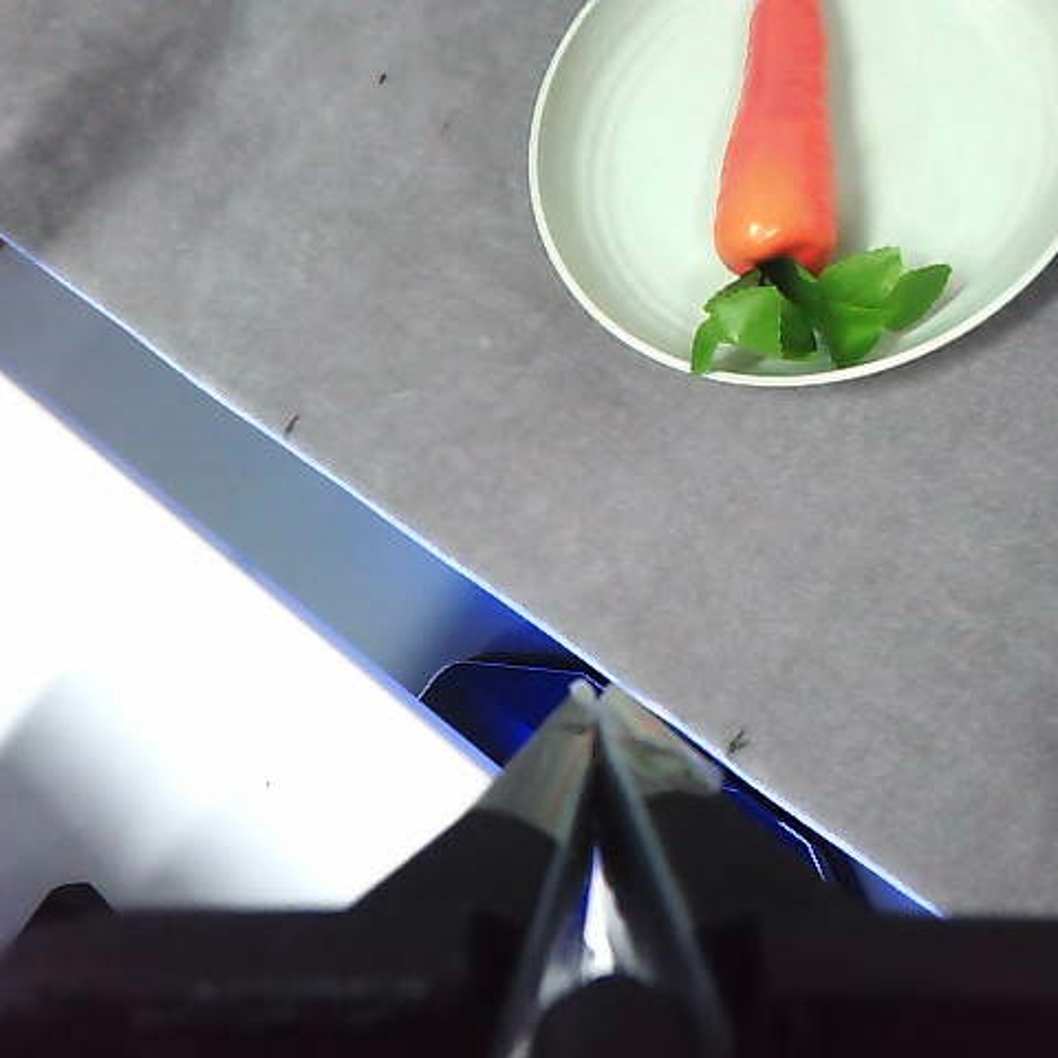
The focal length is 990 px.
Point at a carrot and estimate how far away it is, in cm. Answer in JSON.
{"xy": [781, 170], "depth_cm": 32.5}
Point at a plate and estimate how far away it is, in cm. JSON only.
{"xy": [970, 104], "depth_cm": 35.1}
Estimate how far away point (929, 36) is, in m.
0.360
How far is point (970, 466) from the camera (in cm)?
32.7
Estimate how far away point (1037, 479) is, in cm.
32.1
